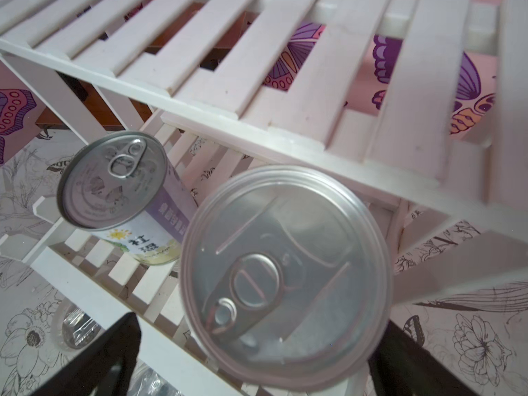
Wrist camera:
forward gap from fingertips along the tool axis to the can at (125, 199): 0.069 metres
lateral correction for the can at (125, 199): left by 0.083 metres
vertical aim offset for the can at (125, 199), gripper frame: up by 0.018 metres
